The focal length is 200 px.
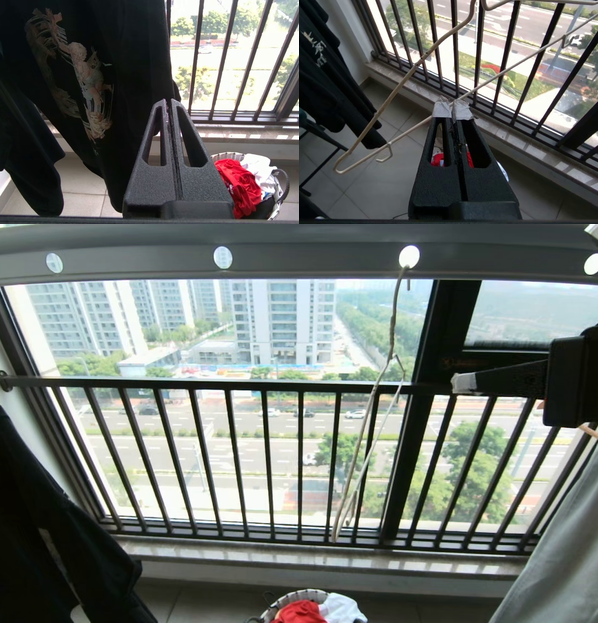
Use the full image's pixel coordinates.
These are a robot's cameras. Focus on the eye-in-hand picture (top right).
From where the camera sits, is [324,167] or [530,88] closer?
[530,88]

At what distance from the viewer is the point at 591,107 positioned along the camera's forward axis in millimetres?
845

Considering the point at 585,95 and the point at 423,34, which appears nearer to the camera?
the point at 585,95

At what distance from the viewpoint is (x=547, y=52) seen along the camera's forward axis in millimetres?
743

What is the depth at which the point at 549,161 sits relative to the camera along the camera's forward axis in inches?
43.22

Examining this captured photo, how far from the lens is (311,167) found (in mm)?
1497

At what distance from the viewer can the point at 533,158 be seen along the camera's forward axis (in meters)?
1.13

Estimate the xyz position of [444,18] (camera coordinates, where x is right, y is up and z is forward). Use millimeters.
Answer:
(-17, 419, 910)

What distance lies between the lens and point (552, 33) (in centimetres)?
67.3

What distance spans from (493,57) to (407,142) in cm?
92.7

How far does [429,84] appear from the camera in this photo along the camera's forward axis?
1.39 metres

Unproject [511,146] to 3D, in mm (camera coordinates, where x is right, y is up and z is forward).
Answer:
(358, -198, 1181)

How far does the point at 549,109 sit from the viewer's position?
0.93 m

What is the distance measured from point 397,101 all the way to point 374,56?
16.31 inches

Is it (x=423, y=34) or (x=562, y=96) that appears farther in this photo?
(x=423, y=34)

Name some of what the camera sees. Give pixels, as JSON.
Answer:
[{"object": "hanger", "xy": [407, 77]}]

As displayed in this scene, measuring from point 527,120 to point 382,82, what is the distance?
1.20 meters

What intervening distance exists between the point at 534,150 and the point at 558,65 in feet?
1.76
